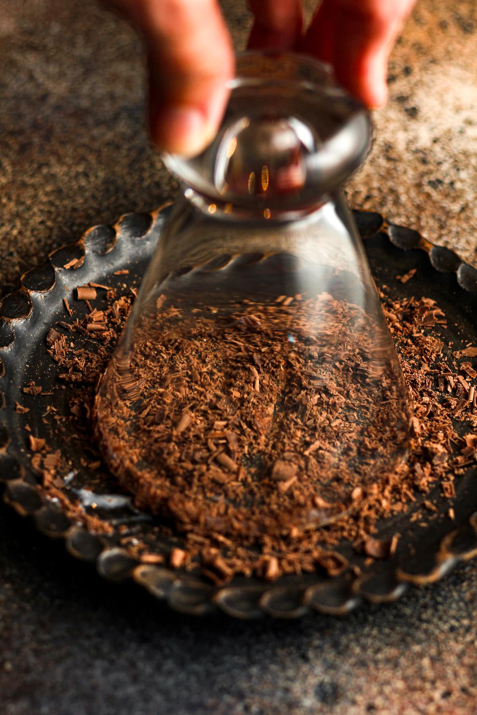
<question>Give the depth of the clear glass tumbler at x=259, y=325 relative to the camera. Answer in metres.</question>
<answer>0.228 metres.</answer>
<question>The point at x=177, y=327 — depth in metres?</question>
<answer>0.230 metres.</answer>
<question>Which one is more distant from the lens: the point at x=317, y=117 or the point at x=88, y=434?</question>
<answer>The point at x=88, y=434.</answer>
<question>Distance, the clear glass tumbler at x=259, y=325 to the point at x=88, y=434 in metres?</question>
<answer>0.044 metres.</answer>
